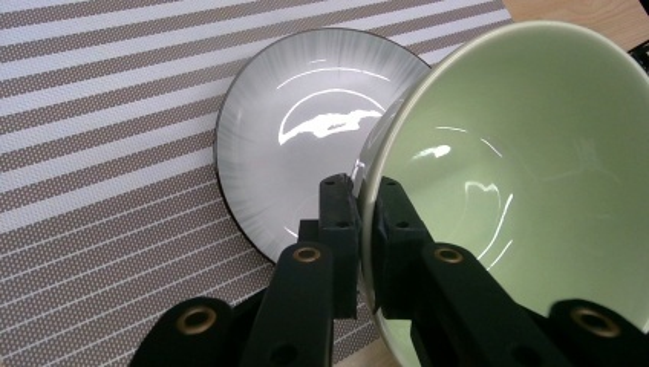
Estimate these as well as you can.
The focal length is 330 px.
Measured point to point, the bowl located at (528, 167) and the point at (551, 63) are 2.6 inches apart.
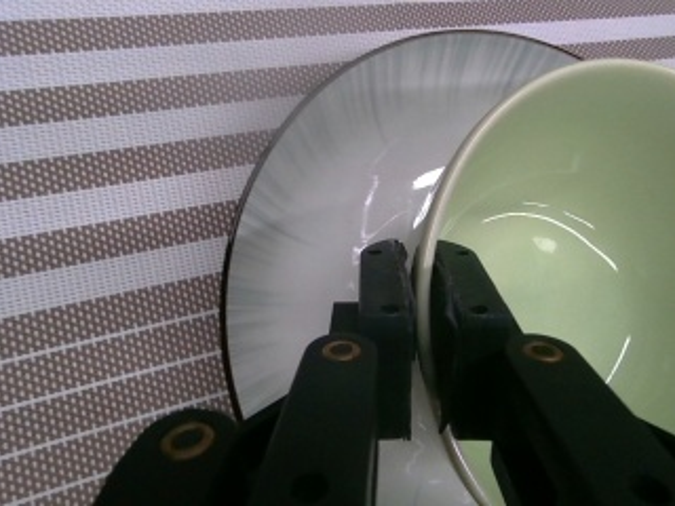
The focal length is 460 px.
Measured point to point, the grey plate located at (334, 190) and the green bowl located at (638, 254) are 4.6 inches apart.
